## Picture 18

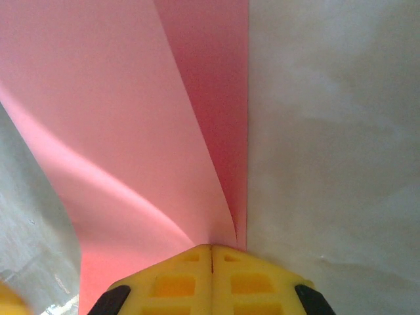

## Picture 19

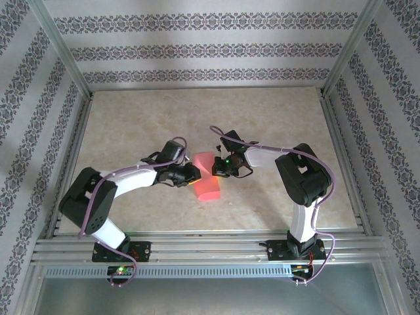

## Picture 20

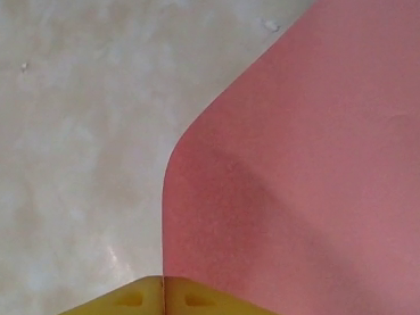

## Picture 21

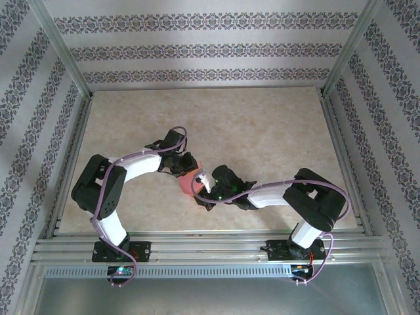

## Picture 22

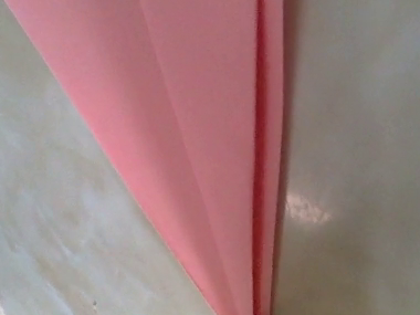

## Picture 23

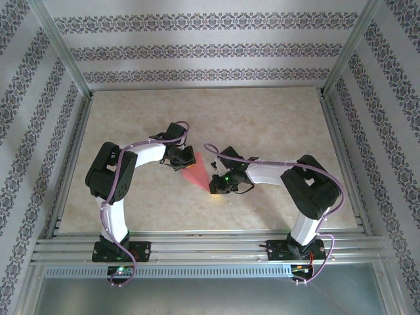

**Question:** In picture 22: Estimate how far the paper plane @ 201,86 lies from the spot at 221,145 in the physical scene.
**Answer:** 1.3 centimetres

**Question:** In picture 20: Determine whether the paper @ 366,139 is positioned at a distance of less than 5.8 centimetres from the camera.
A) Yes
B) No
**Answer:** B

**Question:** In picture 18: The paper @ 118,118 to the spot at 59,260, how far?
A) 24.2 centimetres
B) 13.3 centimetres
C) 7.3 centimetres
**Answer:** B

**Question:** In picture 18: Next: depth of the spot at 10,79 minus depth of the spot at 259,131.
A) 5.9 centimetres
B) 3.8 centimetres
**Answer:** A

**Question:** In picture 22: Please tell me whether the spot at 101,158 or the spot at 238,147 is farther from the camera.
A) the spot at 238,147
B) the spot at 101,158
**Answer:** B

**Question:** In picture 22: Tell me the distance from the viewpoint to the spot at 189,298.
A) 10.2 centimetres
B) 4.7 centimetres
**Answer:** A

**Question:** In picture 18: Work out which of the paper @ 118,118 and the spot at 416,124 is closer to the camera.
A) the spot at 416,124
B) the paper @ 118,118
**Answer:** A

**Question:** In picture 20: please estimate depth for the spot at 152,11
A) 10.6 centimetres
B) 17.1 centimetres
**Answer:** B

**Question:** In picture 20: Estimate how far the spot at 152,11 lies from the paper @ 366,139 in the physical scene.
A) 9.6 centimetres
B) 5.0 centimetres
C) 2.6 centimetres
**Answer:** A

